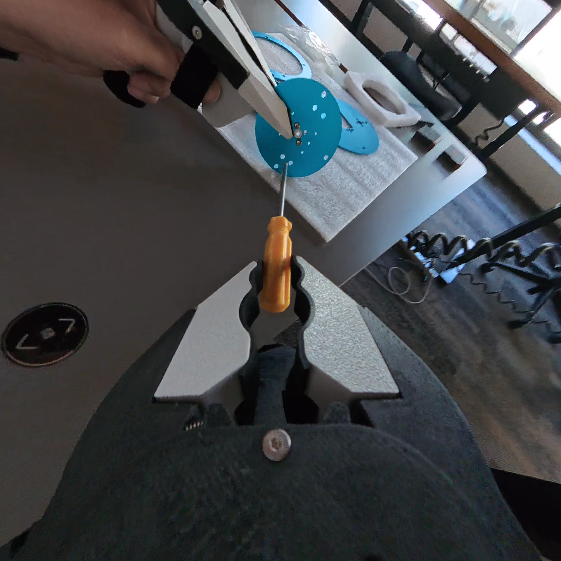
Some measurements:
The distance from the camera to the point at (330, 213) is 247 millimeters.
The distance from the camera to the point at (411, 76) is 1320 millimeters.
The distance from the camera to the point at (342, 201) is 262 millimeters.
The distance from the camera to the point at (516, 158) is 2318 millimeters.
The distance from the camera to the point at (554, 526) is 282 millimeters.
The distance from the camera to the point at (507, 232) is 1273 millimeters.
